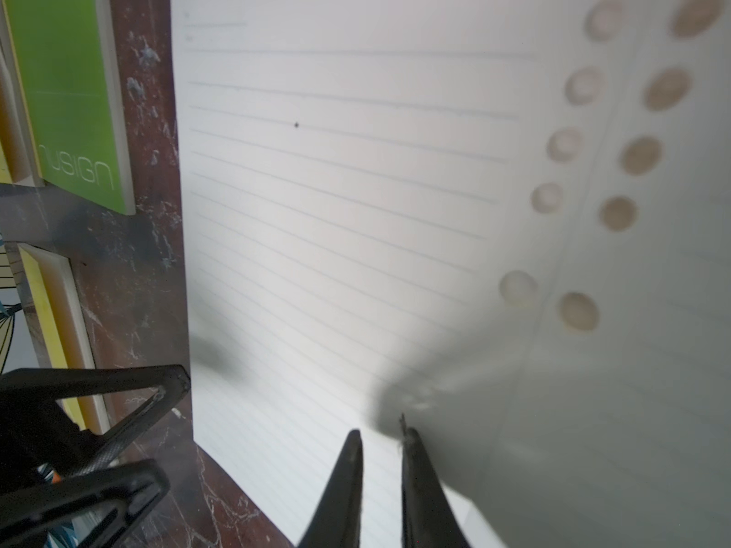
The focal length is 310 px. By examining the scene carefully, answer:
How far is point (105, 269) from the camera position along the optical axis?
22.7 cm

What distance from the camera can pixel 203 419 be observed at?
0.184 metres

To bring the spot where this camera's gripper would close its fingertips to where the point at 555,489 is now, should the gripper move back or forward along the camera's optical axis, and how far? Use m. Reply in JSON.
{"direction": "back", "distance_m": 0.021}

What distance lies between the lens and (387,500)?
10.9 cm

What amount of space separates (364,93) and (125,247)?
0.631ft

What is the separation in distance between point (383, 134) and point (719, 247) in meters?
0.069

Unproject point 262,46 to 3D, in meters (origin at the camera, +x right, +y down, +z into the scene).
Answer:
(-0.031, -0.064, 0.094)

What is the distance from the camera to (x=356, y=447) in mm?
85

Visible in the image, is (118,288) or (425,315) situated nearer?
(425,315)

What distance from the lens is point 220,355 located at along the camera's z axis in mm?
154

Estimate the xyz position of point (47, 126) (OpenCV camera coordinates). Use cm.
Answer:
(-21.0, -9.1, 21.3)

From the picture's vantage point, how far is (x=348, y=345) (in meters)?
0.102

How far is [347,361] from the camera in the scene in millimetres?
104

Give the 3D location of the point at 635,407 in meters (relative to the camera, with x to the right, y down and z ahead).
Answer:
(0.056, 0.026, 0.061)

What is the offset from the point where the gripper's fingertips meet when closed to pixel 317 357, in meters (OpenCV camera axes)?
(-0.023, -0.022, 0.017)

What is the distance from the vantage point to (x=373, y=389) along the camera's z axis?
101mm

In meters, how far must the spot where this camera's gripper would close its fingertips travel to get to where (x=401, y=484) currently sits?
0.020

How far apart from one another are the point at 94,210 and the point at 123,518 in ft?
0.595

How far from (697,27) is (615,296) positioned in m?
0.042

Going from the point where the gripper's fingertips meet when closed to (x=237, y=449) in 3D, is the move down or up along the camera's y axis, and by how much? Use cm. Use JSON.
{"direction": "down", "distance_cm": 3.7}

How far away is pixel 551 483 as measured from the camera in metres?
0.075

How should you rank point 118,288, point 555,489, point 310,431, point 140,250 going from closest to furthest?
point 555,489, point 310,431, point 140,250, point 118,288

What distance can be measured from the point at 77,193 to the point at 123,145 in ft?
0.248

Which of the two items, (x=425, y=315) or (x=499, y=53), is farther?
(x=425, y=315)

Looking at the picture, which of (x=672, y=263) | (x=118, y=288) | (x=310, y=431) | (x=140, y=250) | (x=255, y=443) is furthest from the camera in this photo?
(x=118, y=288)

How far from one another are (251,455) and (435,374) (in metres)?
0.121

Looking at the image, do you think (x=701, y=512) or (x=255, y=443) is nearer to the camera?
(x=701, y=512)
